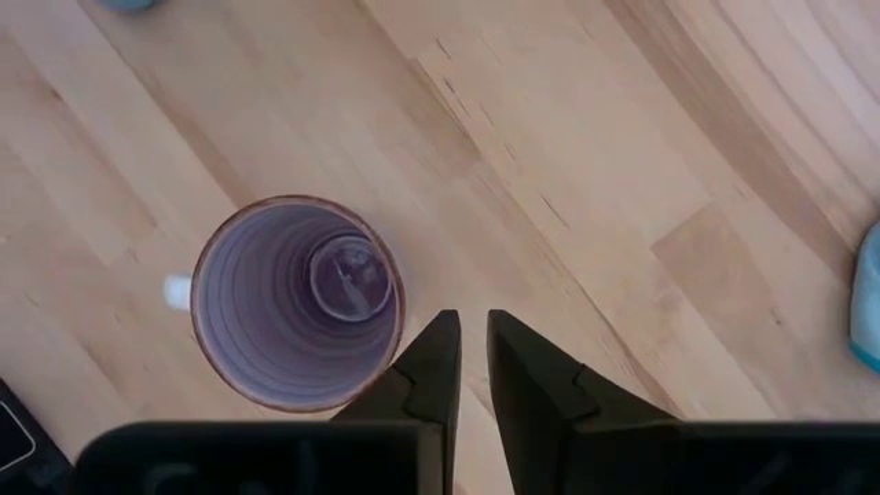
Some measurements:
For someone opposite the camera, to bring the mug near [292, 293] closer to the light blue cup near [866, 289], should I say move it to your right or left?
left
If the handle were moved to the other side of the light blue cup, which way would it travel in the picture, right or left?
right
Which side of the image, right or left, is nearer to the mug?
left
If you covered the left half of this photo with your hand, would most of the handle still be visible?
no
